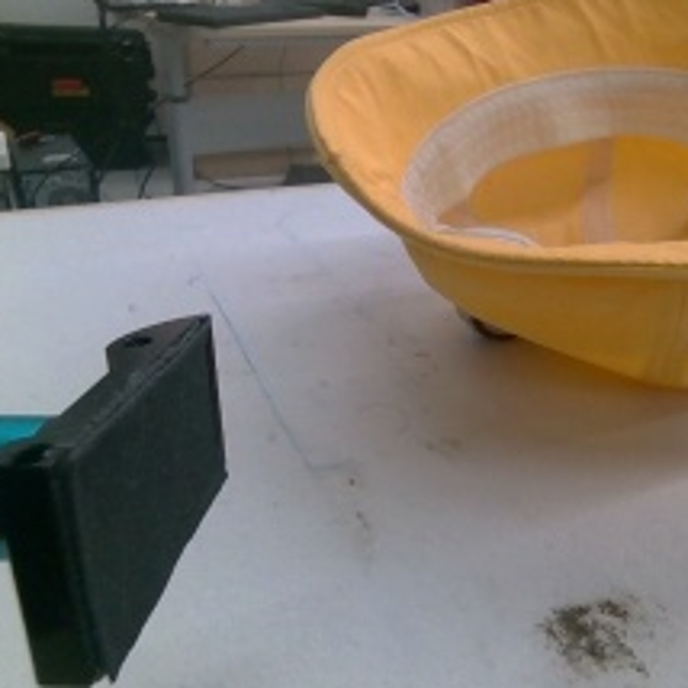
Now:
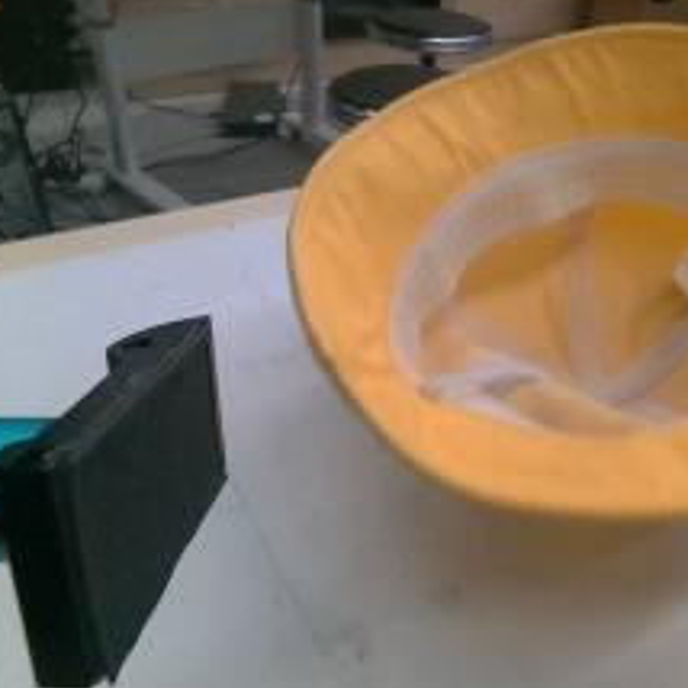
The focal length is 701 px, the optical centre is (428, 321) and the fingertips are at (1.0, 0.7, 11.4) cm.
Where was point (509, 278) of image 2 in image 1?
[531, 212]
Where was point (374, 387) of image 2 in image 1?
[388, 203]
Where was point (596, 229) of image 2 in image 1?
[618, 171]
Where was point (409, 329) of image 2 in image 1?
[425, 208]
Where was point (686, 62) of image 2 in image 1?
out of view
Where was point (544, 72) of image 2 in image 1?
[564, 7]
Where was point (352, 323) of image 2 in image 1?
[366, 161]
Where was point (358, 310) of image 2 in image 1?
[373, 157]
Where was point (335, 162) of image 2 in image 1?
[360, 49]
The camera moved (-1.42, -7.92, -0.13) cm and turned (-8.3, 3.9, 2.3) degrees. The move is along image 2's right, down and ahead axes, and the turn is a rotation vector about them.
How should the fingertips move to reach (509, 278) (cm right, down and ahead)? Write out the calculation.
Same point in image 1: (531, 212)
Lens distortion: small
Without the rotation = (531, 212) rotated by (8.3, -3.9, -2.3) degrees = (479, 103)
Parallax in y = 103 − 278 = -175 px
Pixels from centre = 103 − 321 = -218 px
Depth = (focal length × move down − pixels from centre × move ahead) / parallax = (701 × (-7.92) − (-218) × (-0.13)) / (-175) = (-5551.92 − 28.34) / (-175) = -5580.26 / (-175) = 31.9 cm
Right of the camera = (x − centre x) × depth / focal length = (509 − 428) × 31.9 / 701 = 3.7 cm
Down from the camera = (y − centre y) × depth / focal length = (278 − 321) × 31.9 / 701 = -2.0 cm
From the fingertips = (right, down, depth) − fingertips = (3.7, -2.0, 31.9) − (1.0, 0.7, 11.4) = (2.7, -2.7, 20.5) cm
Between the fingers? no
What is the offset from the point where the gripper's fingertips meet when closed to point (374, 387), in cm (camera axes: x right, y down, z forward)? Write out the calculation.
Same point in image 1: (388, 203)
Lens distortion: small
Without the rotation = (388, 203) rotated by (8.3, -3.9, -2.3) degrees = (330, 97)
Parallax in y = 97 − 387 = -290 px
Pixels from centre = 97 − 321 = -224 px
Depth = (focal length × move down − pixels from centre × move ahead) / parallax = (701 × (-7.92) − (-224) × (-0.13)) / (-290) = (-5551.92 − 29.12) / (-290) = -5581.04 / (-290) = 19.2 cm
Right of the camera = (x − centre x) × depth / focal length = (374 − 428) × 19.2 / 701 = -1.5 cm
Down from the camera = (y − centre y) × depth / focal length = (387 − 321) × 19.2 / 701 = 1.8 cm
From the fingertips = (right, down, depth) − fingertips = (-1.5, 1.8, 19.2) − (1.0, 0.7, 11.4) = (-2.5, 1.1, 7.8) cm
Between the fingers? no
